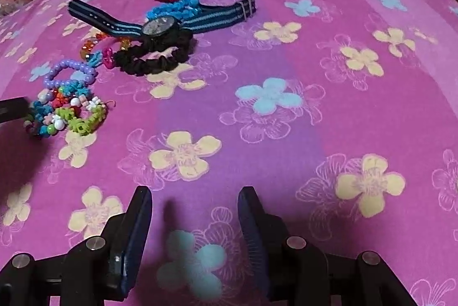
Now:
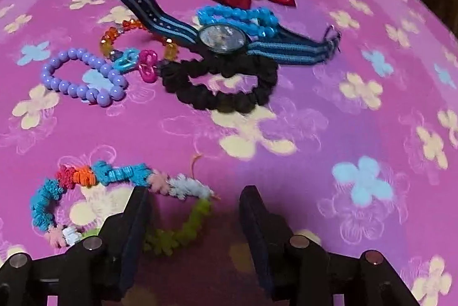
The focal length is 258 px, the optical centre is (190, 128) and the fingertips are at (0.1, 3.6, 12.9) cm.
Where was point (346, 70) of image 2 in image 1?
[264, 20]
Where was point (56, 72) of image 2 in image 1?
[54, 78]
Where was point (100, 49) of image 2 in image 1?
[80, 56]
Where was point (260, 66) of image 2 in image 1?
[179, 36]
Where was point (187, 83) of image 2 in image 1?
[129, 61]
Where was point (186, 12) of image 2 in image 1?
[140, 16]
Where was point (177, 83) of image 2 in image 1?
[123, 63]
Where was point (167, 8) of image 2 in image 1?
[123, 17]
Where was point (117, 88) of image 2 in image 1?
[89, 76]
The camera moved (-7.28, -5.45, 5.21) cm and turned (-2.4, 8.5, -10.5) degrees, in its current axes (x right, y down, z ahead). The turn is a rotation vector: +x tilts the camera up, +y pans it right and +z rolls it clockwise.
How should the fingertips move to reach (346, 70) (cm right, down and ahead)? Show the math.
In image 1: (264, 20)
Lens distortion: too large to triangulate
Depth ≈ 18.3 cm
Right of the camera ≈ 13.1 cm
Down from the camera ≈ -4.9 cm
Offset = (right, down, depth) - fingertips = (13.1, -4.9, 18.3) - (0.1, 3.6, 12.9) = (13.0, -8.5, 5.4) cm
Between the fingers? no
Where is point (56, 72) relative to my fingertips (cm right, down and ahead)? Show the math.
In image 1: (54, 78)
Lens distortion: too large to triangulate
Depth ≈ 18.6 cm
Right of the camera ≈ -10.9 cm
Down from the camera ≈ -4.6 cm
Offset = (right, down, depth) - fingertips = (-10.9, -4.6, 18.6) - (0.1, 3.6, 12.9) = (-11.0, -8.2, 5.7) cm
Between the fingers? no
